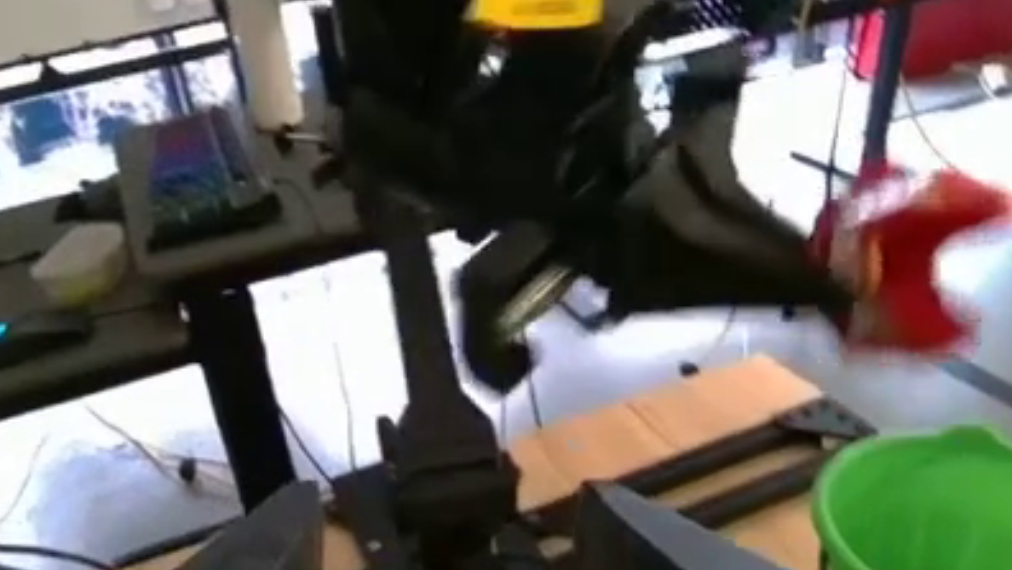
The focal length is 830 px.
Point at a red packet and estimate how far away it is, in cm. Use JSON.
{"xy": [905, 208], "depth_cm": 23.8}
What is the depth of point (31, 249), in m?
1.197
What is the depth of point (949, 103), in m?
3.529
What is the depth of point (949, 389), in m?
2.082
